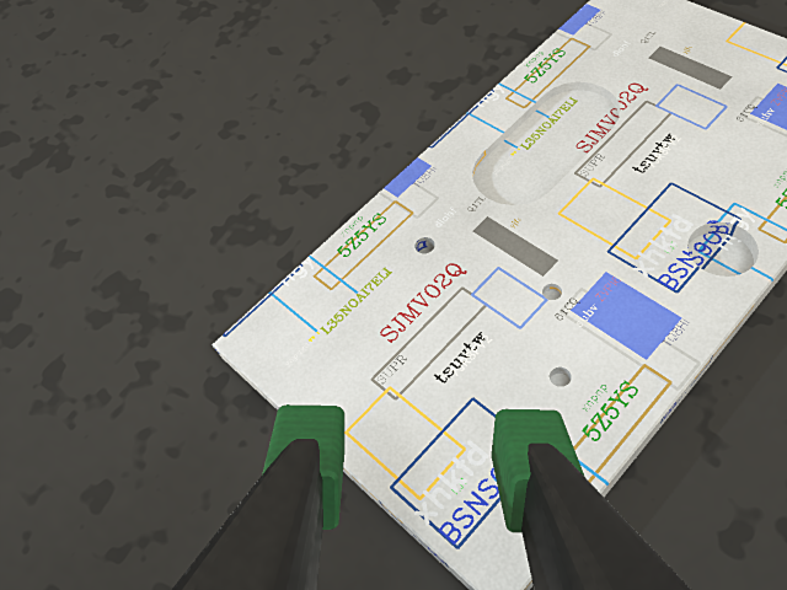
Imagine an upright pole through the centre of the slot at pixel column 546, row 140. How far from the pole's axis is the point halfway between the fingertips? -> 11 cm
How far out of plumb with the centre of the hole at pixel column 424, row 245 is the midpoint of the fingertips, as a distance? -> 7 cm
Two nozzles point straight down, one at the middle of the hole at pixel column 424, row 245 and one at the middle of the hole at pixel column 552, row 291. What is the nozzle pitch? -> 4 cm
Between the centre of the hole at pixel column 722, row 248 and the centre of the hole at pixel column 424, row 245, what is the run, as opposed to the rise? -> 7 cm
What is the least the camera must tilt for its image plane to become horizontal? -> 33°
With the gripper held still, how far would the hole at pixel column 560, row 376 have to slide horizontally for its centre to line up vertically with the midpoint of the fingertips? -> 4 cm
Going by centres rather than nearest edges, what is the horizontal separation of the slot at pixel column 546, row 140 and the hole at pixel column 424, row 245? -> 5 cm
